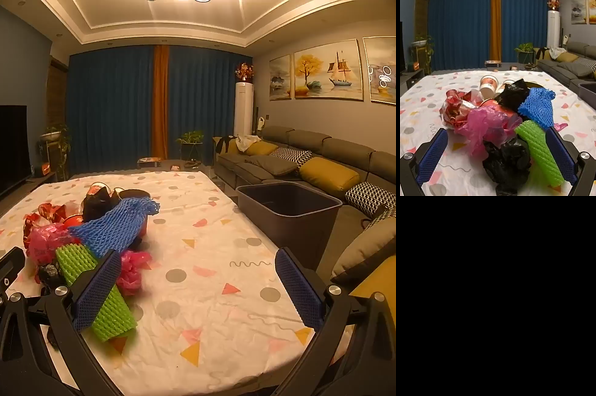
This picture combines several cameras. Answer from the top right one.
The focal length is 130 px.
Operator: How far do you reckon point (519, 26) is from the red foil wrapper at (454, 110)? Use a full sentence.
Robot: The direct distance between point (519, 26) and the red foil wrapper at (454, 110) works out to 335.1 cm.
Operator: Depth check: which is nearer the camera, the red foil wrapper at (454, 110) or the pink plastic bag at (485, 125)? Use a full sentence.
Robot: Comparing the red foil wrapper at (454, 110) with the pink plastic bag at (485, 125), the nearer to the camera is the pink plastic bag.
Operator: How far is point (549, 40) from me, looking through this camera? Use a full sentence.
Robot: From the lens, point (549, 40) is about 303.5 cm away.
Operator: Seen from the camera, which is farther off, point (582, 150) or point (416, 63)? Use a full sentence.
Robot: From the camera's viewpoint, the farther of point (582, 150) and point (416, 63) is point (416, 63).
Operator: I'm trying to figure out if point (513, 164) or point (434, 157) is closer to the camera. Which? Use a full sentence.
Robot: Of point (513, 164) and point (434, 157), the lower depth value goes to point (434, 157).
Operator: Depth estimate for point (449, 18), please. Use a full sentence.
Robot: The estimated depth of point (449, 18) from the camera is 269.5 cm.
